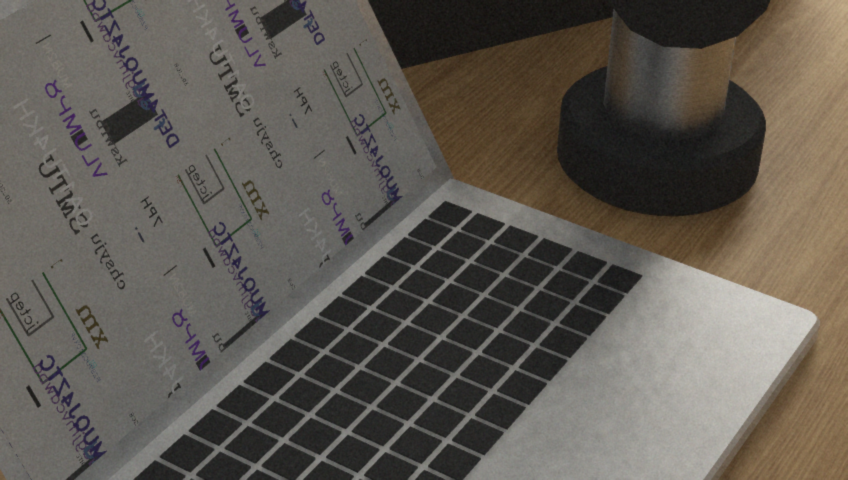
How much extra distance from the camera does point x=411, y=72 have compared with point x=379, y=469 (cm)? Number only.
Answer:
28.8
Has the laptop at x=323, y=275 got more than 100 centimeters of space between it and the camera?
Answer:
nope
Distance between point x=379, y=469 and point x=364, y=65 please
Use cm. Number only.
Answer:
23.0
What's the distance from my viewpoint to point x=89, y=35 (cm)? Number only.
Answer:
70.5
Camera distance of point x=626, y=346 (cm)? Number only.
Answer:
75.7
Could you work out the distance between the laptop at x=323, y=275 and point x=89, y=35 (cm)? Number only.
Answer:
16.1
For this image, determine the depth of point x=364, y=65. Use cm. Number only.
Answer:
82.8
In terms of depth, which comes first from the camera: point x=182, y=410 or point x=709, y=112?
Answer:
point x=182, y=410
